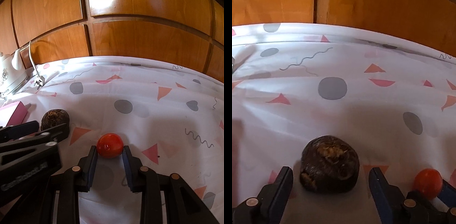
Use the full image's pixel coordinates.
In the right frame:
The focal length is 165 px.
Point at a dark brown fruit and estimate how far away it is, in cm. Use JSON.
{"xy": [330, 167], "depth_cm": 11.2}
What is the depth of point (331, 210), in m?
0.113
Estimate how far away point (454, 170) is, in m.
0.142
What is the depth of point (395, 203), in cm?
7.4
